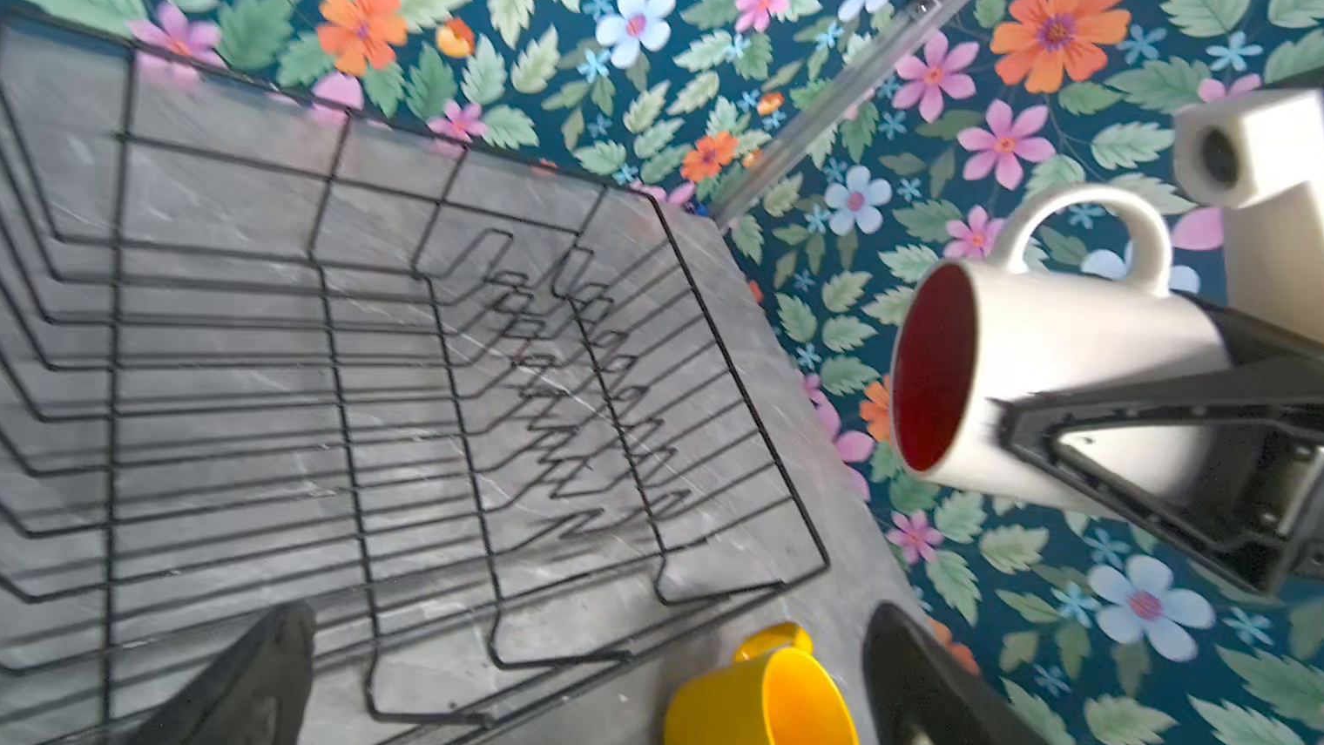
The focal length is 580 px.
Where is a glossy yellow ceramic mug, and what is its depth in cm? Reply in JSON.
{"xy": [760, 732], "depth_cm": 32.3}
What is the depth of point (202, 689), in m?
0.075
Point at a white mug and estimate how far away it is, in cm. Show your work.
Pixel: (1010, 333)
Endpoints: (937, 482), (1163, 220)
Span in pixels = sqrt((1163 - 937)^2 + (482 - 220)^2) = 346 px
Physical span ≈ 12.3 cm
Distance from the camera = focal length * physical span / span in pixels = 580 * 12.3 / 346 = 20.6 cm
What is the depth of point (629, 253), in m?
0.704
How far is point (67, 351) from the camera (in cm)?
30.8
